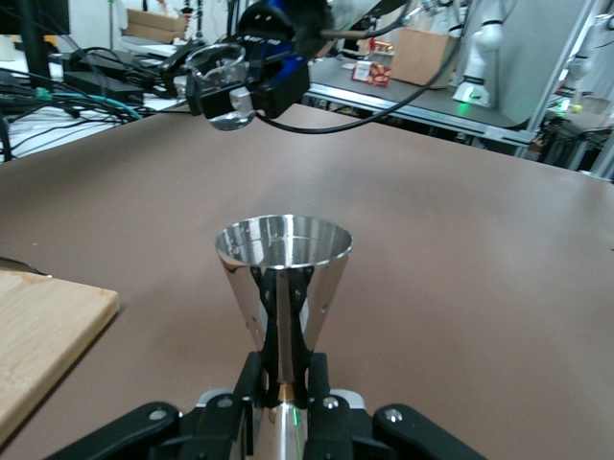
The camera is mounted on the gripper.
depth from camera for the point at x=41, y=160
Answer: about 52.8 centimetres
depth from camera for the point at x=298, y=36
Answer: about 33.1 centimetres
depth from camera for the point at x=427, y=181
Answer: about 78.1 centimetres
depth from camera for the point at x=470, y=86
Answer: about 226.2 centimetres
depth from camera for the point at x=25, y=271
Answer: about 32.1 centimetres
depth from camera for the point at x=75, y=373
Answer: about 25.5 centimetres
